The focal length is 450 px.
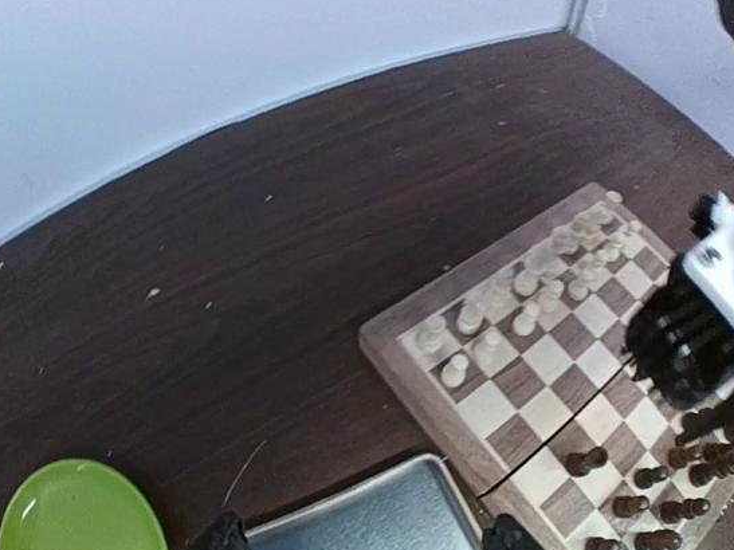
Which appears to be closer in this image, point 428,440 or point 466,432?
point 466,432

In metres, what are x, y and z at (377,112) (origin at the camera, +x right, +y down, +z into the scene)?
(0.013, -0.187, 0.498)

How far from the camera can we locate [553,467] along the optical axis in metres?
0.260

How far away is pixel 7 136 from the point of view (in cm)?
35.4

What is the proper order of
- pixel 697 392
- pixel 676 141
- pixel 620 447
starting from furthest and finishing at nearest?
pixel 676 141 > pixel 620 447 > pixel 697 392

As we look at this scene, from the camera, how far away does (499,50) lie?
0.602 m

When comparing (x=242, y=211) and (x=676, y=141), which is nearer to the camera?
(x=242, y=211)

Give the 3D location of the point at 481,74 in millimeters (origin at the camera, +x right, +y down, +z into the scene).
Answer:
(152, -270, 556)

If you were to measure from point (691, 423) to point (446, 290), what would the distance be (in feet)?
0.652

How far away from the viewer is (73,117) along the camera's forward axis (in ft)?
1.289

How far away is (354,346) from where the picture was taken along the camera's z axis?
0.336 meters

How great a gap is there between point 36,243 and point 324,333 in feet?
1.092

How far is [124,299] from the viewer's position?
1.169 ft

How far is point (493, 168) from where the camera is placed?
0.449 meters

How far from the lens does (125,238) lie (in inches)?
15.55

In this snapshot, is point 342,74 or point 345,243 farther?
point 342,74

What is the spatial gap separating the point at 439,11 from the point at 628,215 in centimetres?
39.1

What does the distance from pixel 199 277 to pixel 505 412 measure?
268mm

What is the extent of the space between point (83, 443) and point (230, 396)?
5.04 inches

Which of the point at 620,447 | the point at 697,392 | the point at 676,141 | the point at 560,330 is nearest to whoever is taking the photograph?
the point at 697,392

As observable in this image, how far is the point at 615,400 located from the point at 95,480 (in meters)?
0.380

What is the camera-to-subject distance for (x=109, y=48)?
1.210 ft

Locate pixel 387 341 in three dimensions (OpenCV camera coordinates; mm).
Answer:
(14, 46, 312)
